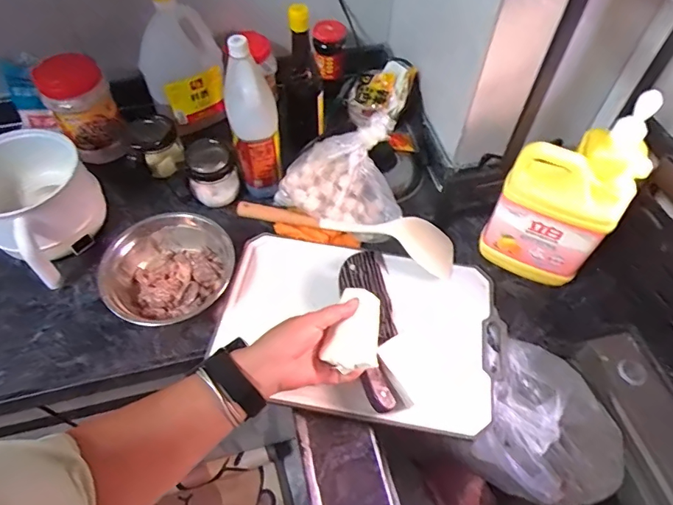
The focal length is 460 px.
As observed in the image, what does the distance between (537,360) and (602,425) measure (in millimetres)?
114

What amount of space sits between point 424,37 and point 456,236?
0.439 m

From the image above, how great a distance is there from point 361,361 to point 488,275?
32.3 centimetres

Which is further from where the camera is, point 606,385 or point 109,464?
point 606,385

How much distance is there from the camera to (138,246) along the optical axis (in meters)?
0.673

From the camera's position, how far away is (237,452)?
1.153 metres

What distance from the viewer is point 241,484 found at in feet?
3.781

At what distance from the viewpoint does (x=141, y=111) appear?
876 millimetres

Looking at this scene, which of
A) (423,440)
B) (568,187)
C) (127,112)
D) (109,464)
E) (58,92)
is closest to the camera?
(109,464)

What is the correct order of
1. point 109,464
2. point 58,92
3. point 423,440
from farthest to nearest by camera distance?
point 58,92
point 423,440
point 109,464

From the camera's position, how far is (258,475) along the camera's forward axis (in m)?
1.170

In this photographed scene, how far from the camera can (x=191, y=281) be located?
2.177 feet

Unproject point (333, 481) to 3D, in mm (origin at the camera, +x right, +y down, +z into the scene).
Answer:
(-3, 270, 547)

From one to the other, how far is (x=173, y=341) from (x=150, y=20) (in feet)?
1.537

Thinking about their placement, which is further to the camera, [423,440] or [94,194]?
[94,194]

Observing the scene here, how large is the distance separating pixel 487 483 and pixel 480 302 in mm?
252

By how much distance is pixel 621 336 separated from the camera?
26.32 inches

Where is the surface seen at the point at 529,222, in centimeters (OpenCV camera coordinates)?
(26.0, -4.0, 62.5)

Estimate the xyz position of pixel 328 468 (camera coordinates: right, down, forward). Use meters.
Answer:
(-0.009, 0.259, 0.557)

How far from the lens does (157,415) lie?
398mm

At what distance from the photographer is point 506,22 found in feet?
1.935

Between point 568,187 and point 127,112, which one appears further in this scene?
point 127,112

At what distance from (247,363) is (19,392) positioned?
35.9 cm
